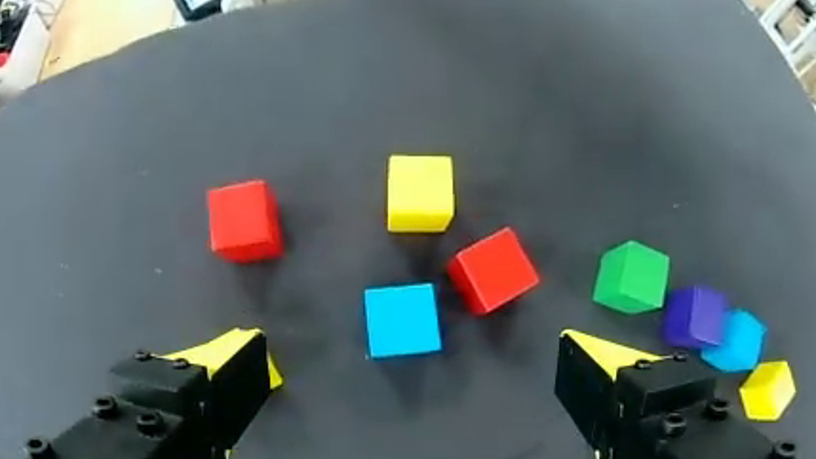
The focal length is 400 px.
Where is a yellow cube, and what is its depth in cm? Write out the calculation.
Position in the image: (421, 179)
Edges: (388, 194), (453, 194)
Size in the image = 453 - 388 = 65 px
True size ≈ 3.0 cm
Distance = focal length * true size / size in the image = 400 * 3.0 / 65 = 18.5 cm
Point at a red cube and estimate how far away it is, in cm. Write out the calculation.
Position in the image: (493, 271)
Edges: (475, 243), (508, 301)
Size in the image = sqrt((508 - 475)^2 + (301 - 243)^2) = 67 px
True size ≈ 3.1 cm
Distance = focal length * true size / size in the image = 400 * 3.1 / 67 = 18.5 cm
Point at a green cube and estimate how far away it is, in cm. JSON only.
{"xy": [632, 277], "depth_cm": 18.8}
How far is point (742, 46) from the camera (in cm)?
34.0
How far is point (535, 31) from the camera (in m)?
0.284
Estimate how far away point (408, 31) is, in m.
0.266
